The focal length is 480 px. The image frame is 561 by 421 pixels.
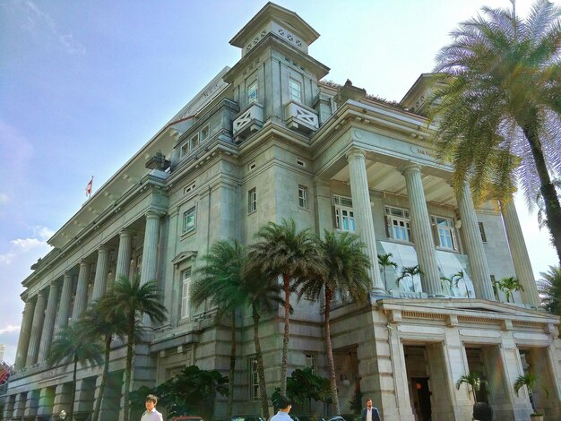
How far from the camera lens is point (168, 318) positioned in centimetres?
3056

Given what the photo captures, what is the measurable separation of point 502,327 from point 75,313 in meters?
35.4

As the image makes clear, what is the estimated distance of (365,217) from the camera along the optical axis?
2477cm

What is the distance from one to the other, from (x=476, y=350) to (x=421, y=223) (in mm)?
8276

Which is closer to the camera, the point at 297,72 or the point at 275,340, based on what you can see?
the point at 275,340

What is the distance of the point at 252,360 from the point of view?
25453 millimetres

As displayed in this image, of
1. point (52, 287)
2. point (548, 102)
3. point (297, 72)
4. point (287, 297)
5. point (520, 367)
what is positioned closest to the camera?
point (548, 102)

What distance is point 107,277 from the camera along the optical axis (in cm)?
4000

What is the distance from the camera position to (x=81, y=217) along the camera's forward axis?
163 ft

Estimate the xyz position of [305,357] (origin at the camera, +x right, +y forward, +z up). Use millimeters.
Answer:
(1250, 24469, -7476)

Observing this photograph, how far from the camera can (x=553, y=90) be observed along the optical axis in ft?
55.6

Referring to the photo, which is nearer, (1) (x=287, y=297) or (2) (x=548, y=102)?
(2) (x=548, y=102)

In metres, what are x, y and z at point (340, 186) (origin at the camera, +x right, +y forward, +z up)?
(3.89, 31.53, 1.55)

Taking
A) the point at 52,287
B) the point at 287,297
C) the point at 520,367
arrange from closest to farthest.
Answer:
the point at 287,297 < the point at 520,367 < the point at 52,287

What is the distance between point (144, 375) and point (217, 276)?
11200 millimetres

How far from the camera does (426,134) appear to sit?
28625 millimetres

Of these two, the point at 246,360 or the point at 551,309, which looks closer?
the point at 246,360

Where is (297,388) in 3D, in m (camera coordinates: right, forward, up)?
(0.70, 20.52, -7.56)

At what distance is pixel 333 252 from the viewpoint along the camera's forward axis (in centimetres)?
2041

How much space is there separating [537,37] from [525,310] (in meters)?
14.4

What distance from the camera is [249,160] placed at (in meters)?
30.8

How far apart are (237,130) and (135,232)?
1263 centimetres

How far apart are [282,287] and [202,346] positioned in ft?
25.4
